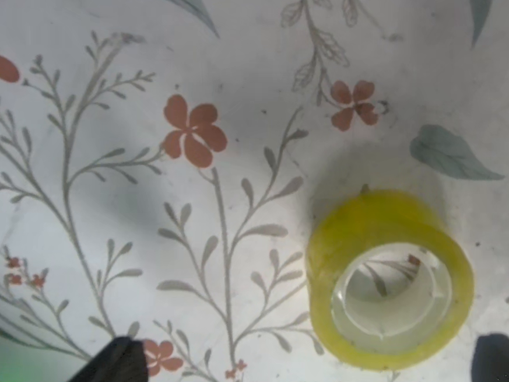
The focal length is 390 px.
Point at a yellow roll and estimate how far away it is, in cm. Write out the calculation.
Location: (384, 333)
Edge pixels: (329, 214), (434, 352)
Apparent size = sqrt((434 - 329)^2 + (352 - 214)^2) = 173 px
Real size: about 4.9 cm
Distance from the camera = focal length * real size / apparent size = 390 * 4.9 / 173 = 11.0 cm
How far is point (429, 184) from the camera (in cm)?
12.1
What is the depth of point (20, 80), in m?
0.10
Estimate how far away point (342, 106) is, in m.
0.11
